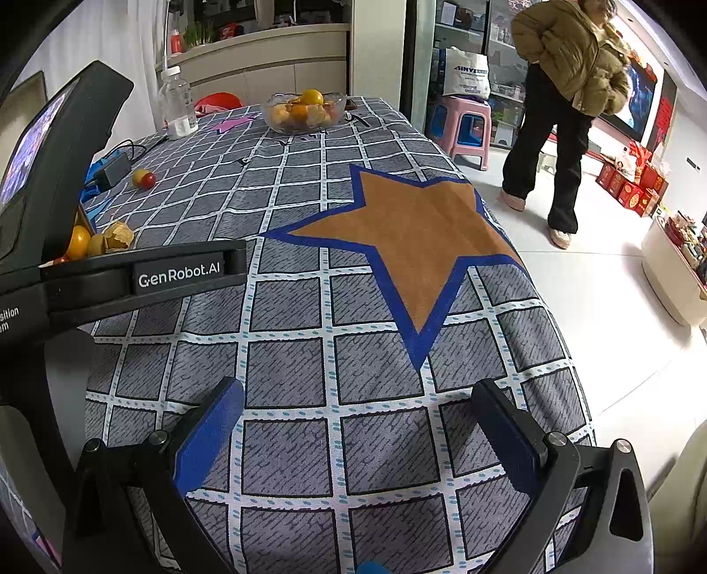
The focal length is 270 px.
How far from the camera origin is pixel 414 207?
0.191 meters

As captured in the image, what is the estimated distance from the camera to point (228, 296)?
0.471 feet

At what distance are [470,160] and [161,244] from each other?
1.922 meters

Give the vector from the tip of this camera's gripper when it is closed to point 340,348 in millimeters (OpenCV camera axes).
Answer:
(-9, -15, -3)

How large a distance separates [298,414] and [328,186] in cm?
18.5

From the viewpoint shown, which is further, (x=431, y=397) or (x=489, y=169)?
(x=489, y=169)

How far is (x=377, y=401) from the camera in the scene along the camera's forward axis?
110mm

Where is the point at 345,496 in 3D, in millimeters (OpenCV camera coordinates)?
(-4, 75, 85)

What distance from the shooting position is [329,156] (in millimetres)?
259

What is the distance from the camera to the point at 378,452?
96 mm

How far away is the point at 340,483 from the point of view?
3.49 inches

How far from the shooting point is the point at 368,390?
0.113 m

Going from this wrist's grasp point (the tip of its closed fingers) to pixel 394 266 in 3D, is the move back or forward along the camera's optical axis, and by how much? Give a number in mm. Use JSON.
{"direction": "forward", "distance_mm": 27}

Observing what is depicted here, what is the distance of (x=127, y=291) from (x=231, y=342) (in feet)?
0.221

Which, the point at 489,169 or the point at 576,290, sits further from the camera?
the point at 489,169

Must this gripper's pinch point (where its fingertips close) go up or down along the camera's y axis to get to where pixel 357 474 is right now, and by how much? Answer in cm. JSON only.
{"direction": "down", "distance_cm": 3.1}

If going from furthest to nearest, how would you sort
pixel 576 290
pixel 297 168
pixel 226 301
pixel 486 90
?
1. pixel 486 90
2. pixel 576 290
3. pixel 297 168
4. pixel 226 301

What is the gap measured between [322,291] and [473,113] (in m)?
1.689

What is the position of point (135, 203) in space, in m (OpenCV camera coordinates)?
(-0.260, -0.115, 0.226)

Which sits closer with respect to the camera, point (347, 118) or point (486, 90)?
point (347, 118)

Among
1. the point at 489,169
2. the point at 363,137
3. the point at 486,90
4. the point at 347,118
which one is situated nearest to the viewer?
the point at 363,137

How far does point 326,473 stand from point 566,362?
129 mm

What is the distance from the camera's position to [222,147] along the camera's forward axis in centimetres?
30.5

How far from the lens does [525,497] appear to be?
76 mm

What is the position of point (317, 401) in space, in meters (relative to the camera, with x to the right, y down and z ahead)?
(-0.017, 0.043, 0.110)

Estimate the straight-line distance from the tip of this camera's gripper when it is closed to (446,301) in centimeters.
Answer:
6.0

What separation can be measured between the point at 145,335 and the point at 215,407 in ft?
0.288
